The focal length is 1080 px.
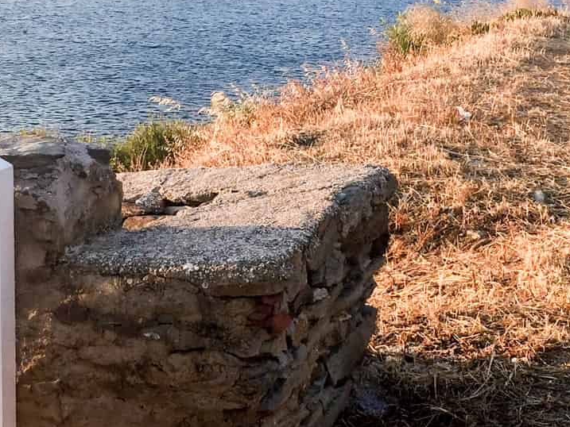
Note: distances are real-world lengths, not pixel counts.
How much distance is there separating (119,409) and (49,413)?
9.8 inches

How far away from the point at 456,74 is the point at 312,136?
334cm

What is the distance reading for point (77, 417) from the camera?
3.40 meters

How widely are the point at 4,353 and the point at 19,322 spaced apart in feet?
0.37

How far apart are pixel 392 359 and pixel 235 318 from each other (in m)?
1.55

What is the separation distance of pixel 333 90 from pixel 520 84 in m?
2.04

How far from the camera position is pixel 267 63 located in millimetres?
22716

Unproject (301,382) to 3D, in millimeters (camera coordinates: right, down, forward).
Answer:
(53, 555, 3567)

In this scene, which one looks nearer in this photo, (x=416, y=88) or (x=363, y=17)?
(x=416, y=88)

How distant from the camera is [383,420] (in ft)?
13.5

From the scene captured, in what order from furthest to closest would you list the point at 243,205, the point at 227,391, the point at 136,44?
the point at 136,44 > the point at 243,205 > the point at 227,391

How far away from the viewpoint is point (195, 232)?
11.6 feet

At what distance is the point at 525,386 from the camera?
439cm

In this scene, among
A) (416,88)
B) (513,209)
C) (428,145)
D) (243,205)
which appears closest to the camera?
(243,205)

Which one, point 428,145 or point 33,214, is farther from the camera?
point 428,145

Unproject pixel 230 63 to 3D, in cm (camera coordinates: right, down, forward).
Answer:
(-115, -319, 2290)

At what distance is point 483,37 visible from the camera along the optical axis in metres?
14.7

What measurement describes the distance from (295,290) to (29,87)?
17.3 metres

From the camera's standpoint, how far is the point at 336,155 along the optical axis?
7.91 meters

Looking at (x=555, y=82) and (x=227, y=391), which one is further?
(x=555, y=82)

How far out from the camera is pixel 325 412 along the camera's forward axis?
3.88m

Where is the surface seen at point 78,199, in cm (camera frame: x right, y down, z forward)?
(-65, -4, 340)

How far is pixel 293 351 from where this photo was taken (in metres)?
3.46
